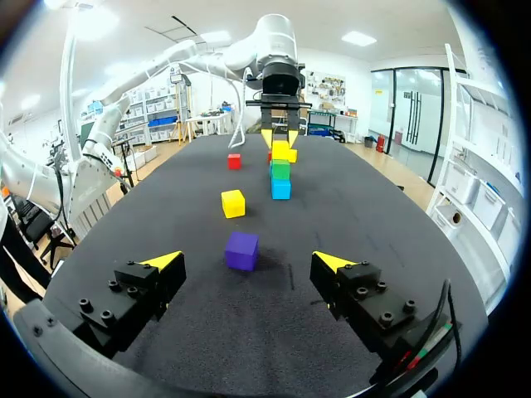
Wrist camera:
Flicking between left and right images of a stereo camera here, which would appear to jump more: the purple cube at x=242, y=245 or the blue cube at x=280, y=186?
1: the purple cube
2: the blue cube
1: the purple cube
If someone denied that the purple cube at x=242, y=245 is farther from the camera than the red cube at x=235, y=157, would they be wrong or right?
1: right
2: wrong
1: right
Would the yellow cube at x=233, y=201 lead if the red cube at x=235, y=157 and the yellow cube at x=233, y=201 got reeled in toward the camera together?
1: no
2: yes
2: yes
